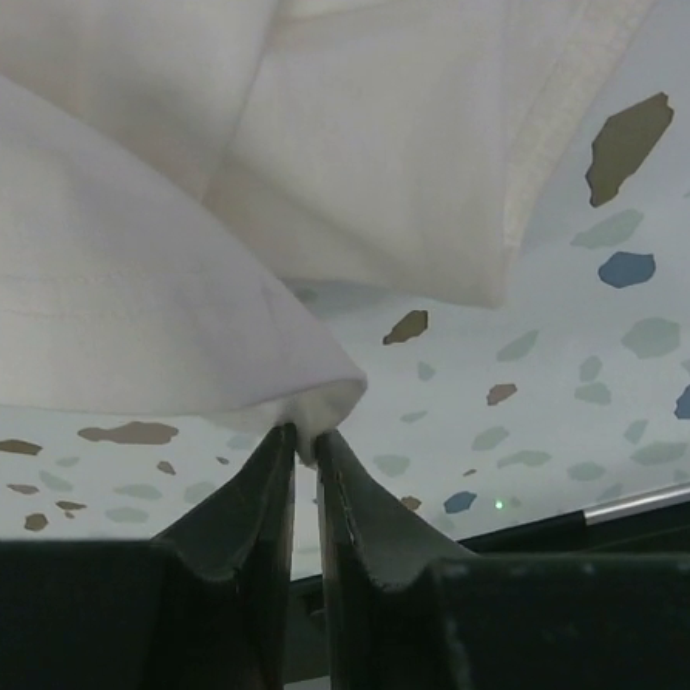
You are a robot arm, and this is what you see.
L/R offset to the white cloth located at (0, 258) from the tips, in millimetres?
=> left 58
How far in the gripper's pointing direction does the white cloth located at (0, 258) lie beyond the fingertips, in millimetres? Leave out the unit.
=> 8
